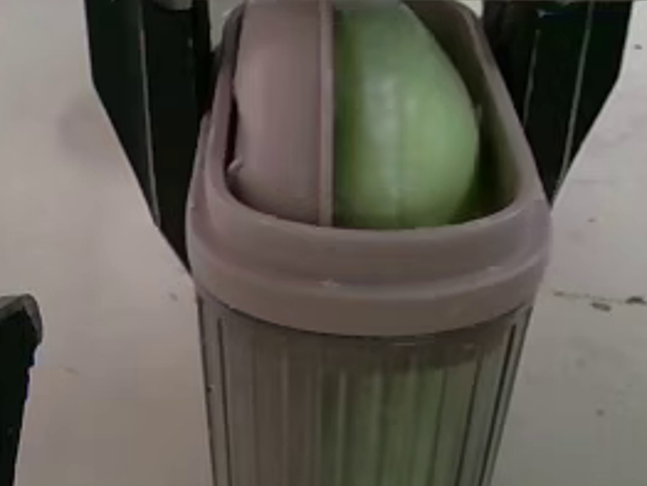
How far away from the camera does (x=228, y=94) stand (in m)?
0.111

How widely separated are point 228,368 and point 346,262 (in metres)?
0.026

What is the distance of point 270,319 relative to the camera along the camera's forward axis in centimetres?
10.1

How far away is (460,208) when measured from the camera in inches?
4.15

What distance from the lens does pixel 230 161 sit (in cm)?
10.7

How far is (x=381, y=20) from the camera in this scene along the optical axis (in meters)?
0.104

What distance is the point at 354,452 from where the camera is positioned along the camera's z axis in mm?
114

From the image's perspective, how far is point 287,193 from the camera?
10.1 cm

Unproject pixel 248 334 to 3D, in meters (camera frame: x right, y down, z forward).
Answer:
(-0.008, 0.010, 0.106)

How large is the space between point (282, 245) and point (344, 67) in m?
0.020

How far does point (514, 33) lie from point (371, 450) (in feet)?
0.191

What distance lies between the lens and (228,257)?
0.100 metres

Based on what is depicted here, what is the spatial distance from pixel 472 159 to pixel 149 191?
0.049 meters

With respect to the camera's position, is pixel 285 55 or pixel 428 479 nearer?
pixel 285 55

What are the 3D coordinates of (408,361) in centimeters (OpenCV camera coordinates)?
(0.9, 1.3, 10.3)

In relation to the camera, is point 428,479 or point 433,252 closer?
point 433,252

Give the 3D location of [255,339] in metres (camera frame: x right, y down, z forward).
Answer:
(-0.007, 0.011, 0.105)

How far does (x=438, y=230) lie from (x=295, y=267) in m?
0.015

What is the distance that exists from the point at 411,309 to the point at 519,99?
1.86 inches

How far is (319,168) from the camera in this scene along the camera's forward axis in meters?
0.099
